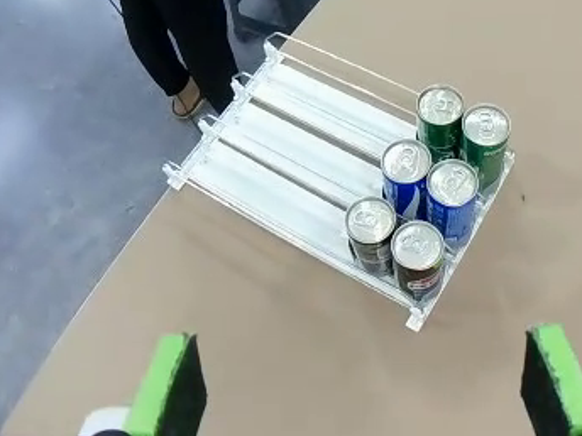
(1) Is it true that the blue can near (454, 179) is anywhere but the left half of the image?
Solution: yes
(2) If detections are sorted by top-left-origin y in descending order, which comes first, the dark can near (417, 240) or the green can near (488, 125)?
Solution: the dark can
